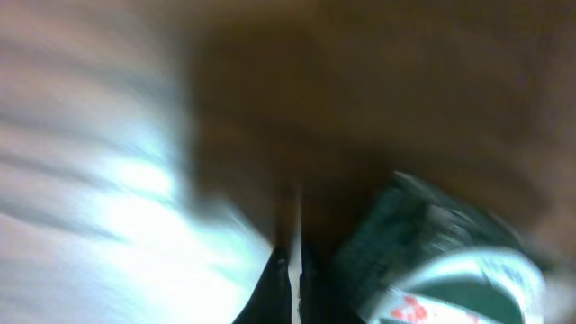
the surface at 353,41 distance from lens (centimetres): 7.4
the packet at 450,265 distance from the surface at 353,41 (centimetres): 7.1
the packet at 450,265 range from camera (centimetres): 8.7
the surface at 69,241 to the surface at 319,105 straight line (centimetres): 8.4
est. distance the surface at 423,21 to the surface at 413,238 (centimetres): 6.1
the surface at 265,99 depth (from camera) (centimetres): 7.7
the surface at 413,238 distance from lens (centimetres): 8.7
